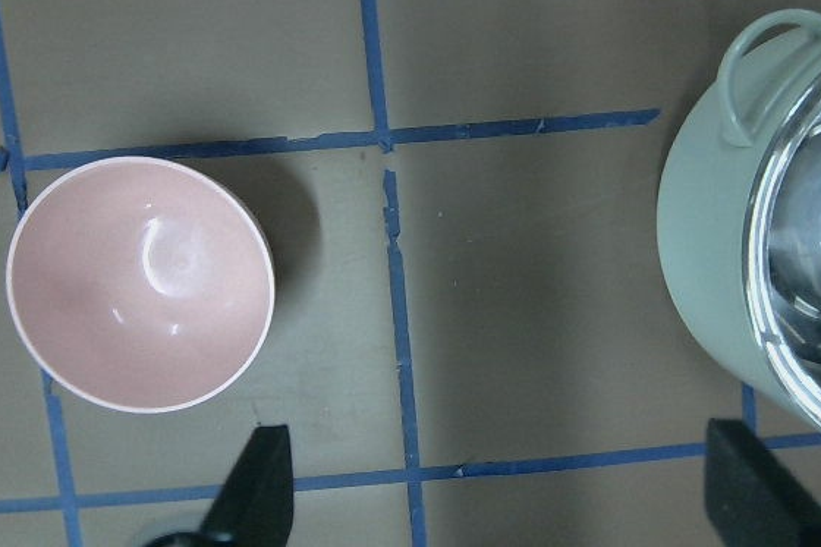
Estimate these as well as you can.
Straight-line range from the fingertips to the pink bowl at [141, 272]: 35 cm.
